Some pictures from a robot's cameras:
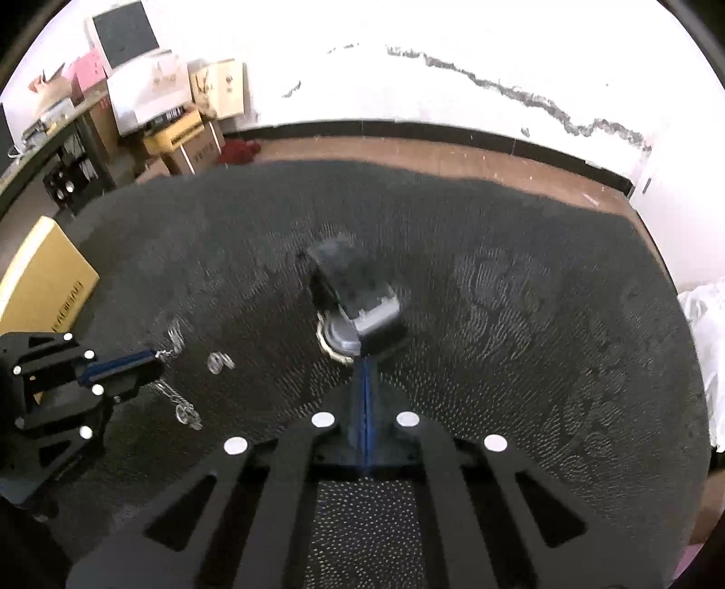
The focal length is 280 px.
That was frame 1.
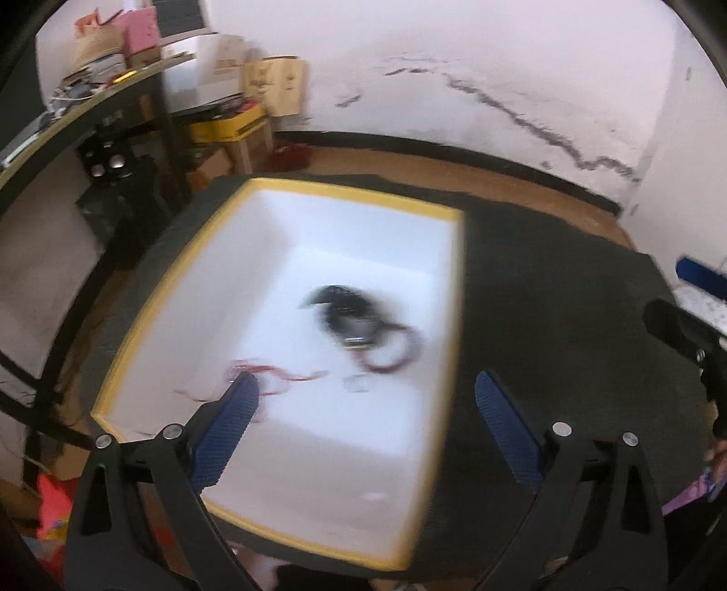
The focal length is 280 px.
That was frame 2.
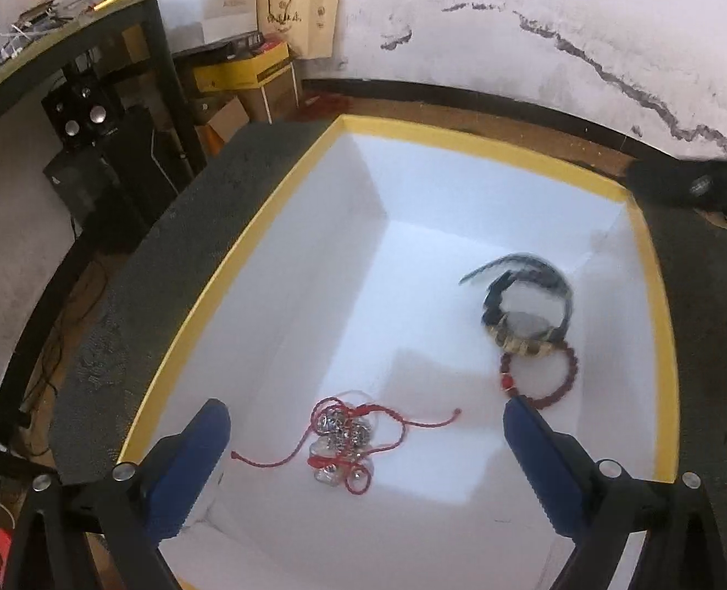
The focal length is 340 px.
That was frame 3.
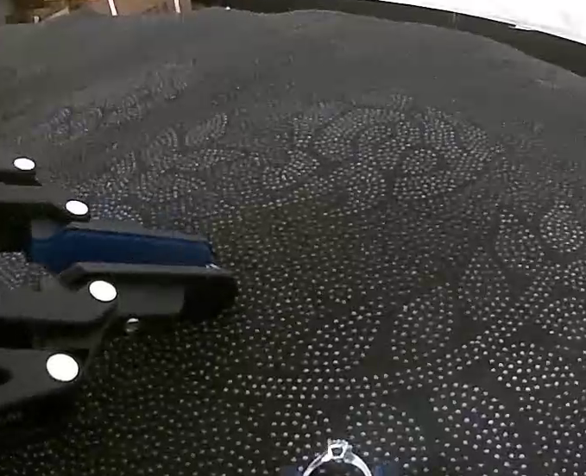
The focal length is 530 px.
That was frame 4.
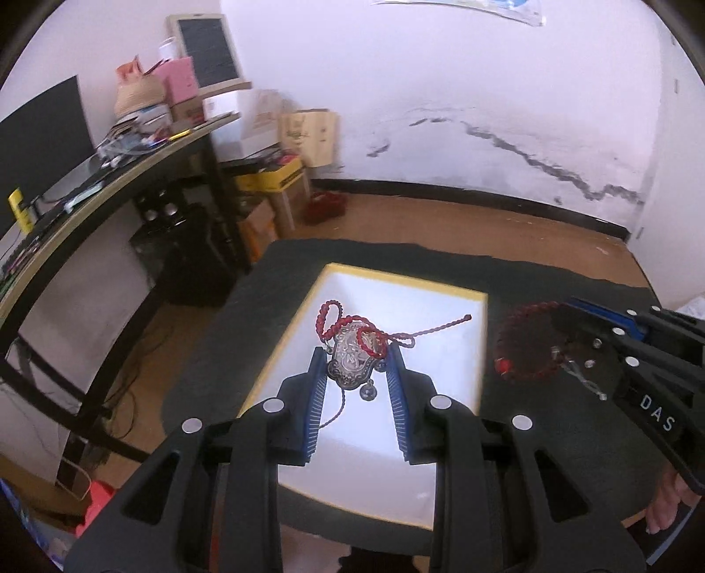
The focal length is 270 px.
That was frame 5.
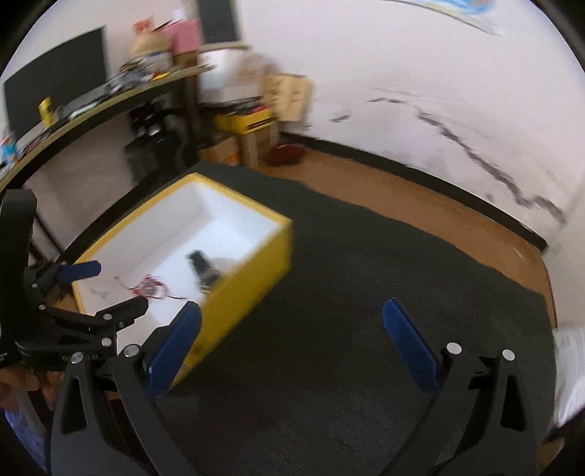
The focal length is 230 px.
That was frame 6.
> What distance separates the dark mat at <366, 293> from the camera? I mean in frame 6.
The dark mat at <366, 293> has a depth from the camera of 35.0 centimetres.
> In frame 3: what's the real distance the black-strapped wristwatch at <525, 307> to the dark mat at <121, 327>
Taking depth into account, the black-strapped wristwatch at <525, 307> and the dark mat at <121, 327> are 37.1 centimetres apart.
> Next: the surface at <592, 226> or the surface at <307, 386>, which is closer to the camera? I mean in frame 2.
Weighing the surface at <592, 226> against the surface at <307, 386> for camera distance, the nearer is the surface at <307, 386>.
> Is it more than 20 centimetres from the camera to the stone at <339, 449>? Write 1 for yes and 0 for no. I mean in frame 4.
0
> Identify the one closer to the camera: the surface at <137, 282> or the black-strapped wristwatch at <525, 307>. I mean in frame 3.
Comparing the surface at <137, 282> and the black-strapped wristwatch at <525, 307>, the smaller distance from the camera belongs to the black-strapped wristwatch at <525, 307>.
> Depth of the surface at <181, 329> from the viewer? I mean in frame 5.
The range from the camera to the surface at <181, 329> is 102.9 centimetres.
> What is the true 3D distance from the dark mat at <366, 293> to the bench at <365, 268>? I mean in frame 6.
The real-world distance between the dark mat at <366, 293> and the bench at <365, 268> is approximately 5.0 centimetres.
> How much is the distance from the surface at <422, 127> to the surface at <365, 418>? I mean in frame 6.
The vector from the surface at <422, 127> to the surface at <365, 418> has a length of 151.5 centimetres.
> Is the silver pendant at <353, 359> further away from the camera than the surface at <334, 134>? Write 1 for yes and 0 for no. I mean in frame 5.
0
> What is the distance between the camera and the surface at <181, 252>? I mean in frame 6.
The depth at the surface at <181, 252> is 40.0 centimetres.
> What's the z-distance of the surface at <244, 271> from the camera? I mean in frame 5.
The surface at <244, 271> appears at a camera distance of 107.4 centimetres.
